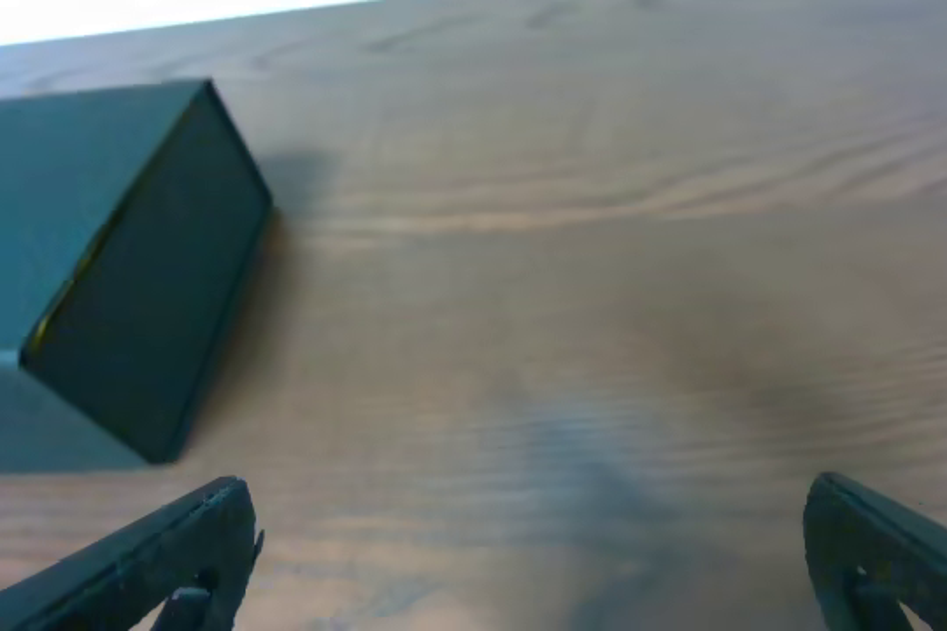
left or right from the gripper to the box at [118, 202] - left
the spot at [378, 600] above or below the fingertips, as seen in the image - below
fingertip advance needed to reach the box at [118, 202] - 15 centimeters
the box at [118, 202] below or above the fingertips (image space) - above
